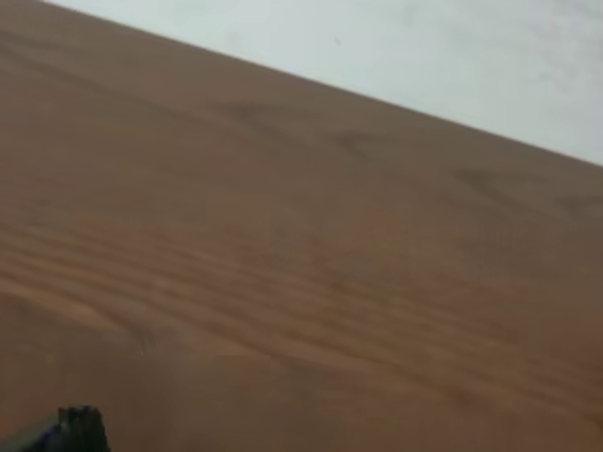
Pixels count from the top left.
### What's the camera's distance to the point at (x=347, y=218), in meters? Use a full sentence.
The point at (x=347, y=218) sits 0.44 metres from the camera.

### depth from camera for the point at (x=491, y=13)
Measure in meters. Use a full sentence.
The depth of the point at (x=491, y=13) is 0.55 metres.

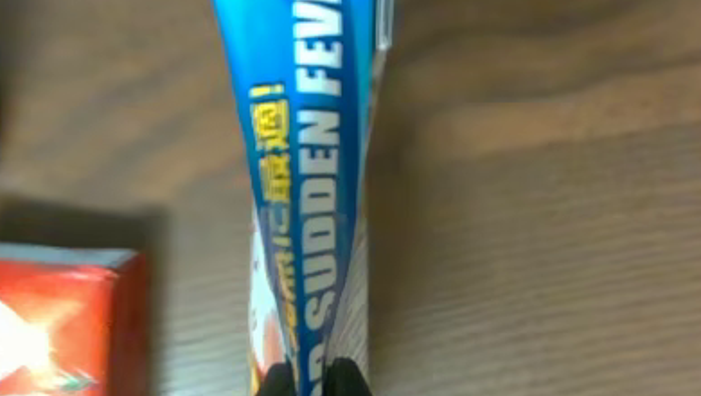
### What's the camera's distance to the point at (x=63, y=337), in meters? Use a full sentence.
The point at (x=63, y=337) sits 0.18 metres from the camera.

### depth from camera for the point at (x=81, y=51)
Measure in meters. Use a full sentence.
The depth of the point at (x=81, y=51) is 0.21 metres.

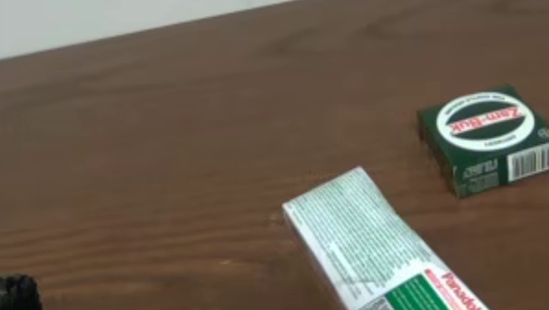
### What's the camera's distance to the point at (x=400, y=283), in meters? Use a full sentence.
The point at (x=400, y=283) sits 0.27 metres from the camera.

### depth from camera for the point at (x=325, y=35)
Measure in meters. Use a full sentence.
The depth of the point at (x=325, y=35) is 0.53 metres.

